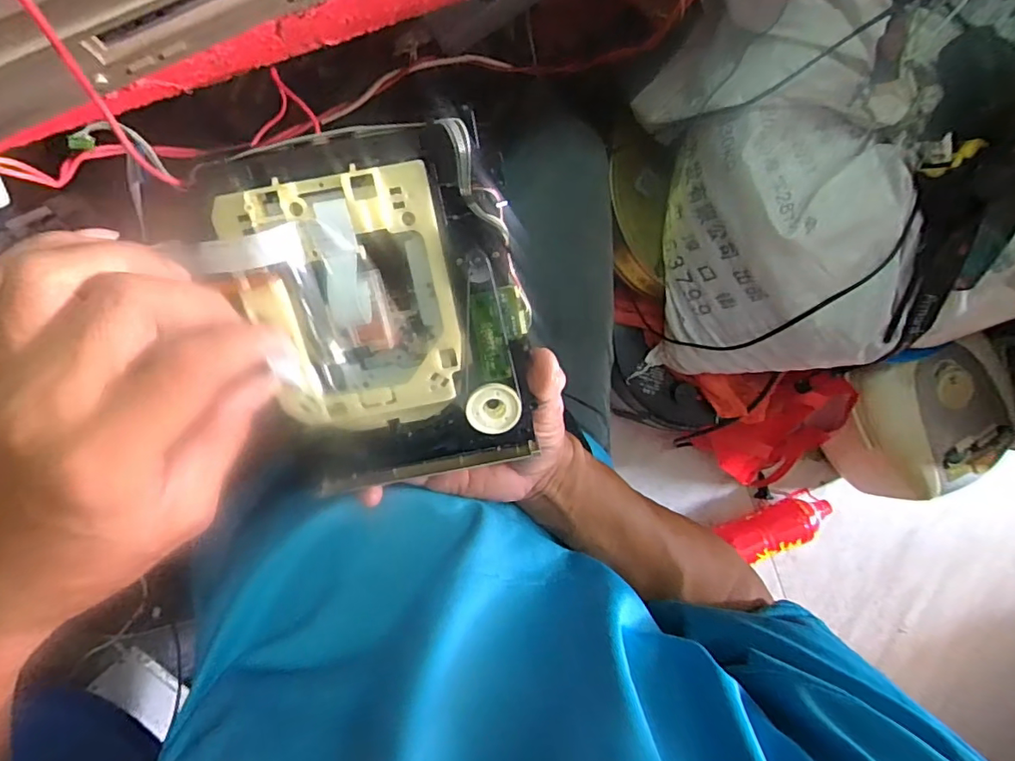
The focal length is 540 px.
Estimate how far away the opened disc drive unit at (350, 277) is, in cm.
26.2
